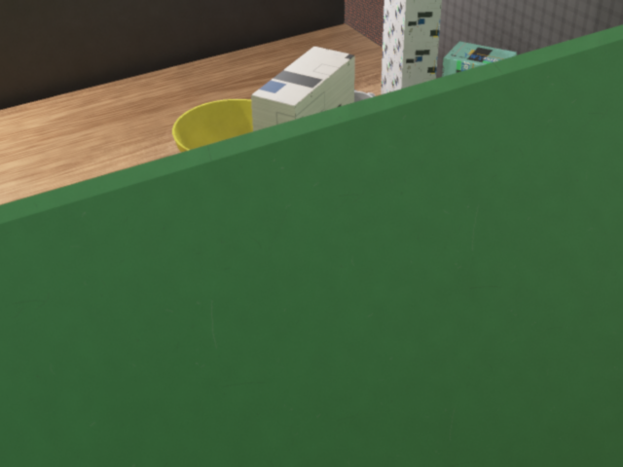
distance from camera to the point at (397, 87) = 137 centimetres
the point at (186, 149) depth = 130 centimetres
range to the point at (103, 1) = 157 centimetres
direct distance the point at (186, 149)–the point at (377, 53) = 56 centimetres
the point at (197, 117) farther than the point at (618, 429) by = 35 centimetres
the point at (377, 53) z distance from camera = 171 centimetres
camera-to-point at (238, 68) distance = 166 centimetres
